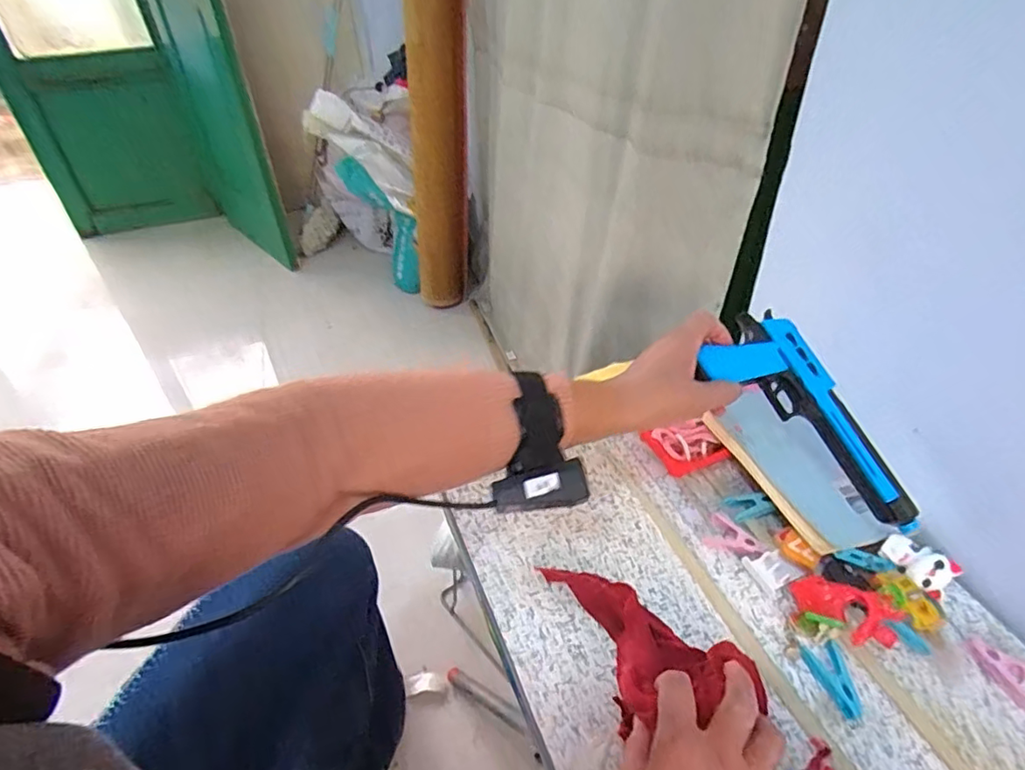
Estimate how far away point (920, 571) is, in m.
0.47
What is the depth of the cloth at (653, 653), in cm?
44.4
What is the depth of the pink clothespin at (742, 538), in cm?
52.6
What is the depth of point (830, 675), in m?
0.43
